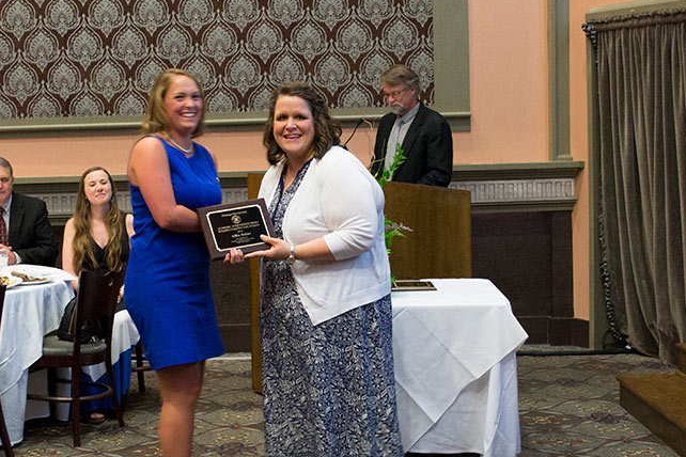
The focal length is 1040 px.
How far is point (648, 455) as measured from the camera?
4.49 metres

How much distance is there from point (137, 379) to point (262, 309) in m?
2.90

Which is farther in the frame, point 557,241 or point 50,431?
point 557,241

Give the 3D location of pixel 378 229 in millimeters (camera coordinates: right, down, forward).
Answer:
(125, 2, 3664)

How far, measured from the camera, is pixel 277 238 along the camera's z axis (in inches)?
137

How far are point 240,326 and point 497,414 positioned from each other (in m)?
3.43

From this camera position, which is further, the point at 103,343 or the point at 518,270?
the point at 518,270

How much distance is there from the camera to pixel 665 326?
6.55m

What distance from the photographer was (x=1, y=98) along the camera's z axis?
724 centimetres

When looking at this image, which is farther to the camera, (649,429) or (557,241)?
(557,241)

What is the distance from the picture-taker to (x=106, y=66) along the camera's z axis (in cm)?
723

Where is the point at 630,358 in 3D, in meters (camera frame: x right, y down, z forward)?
(1.84, 0.83, 6.74)

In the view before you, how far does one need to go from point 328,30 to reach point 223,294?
6.51ft

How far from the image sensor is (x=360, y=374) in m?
3.54

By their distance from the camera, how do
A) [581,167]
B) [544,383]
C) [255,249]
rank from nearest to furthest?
[255,249]
[544,383]
[581,167]

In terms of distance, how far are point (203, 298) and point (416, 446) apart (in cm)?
122

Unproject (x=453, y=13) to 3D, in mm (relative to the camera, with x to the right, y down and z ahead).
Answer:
(759, -1484, 7221)

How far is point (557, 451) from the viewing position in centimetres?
458

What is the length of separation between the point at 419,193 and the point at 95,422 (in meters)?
2.07

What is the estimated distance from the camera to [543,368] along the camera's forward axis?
6.44m

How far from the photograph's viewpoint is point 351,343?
3.54 metres

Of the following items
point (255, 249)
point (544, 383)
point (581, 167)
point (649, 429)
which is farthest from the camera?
point (581, 167)

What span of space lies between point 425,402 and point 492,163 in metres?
3.37
